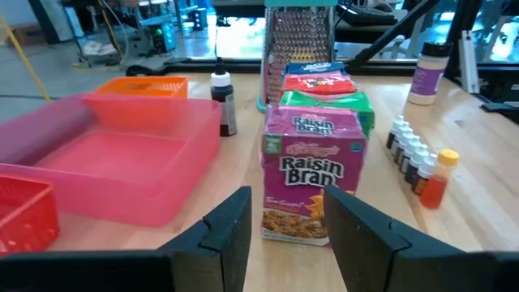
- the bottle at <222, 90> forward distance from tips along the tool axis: 11 in
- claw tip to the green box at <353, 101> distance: 6 in
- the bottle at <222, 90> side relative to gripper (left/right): left
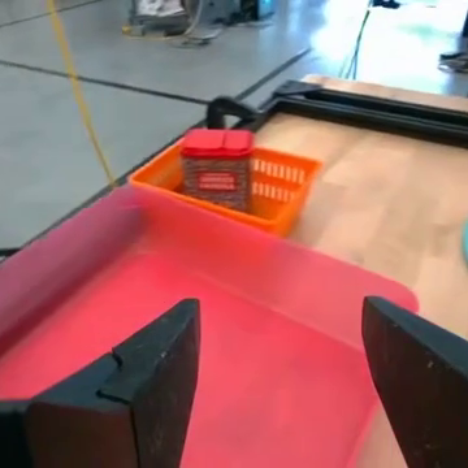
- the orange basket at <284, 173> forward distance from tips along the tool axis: 13 in
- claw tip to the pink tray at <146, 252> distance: 12 in
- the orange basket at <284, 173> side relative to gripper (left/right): right
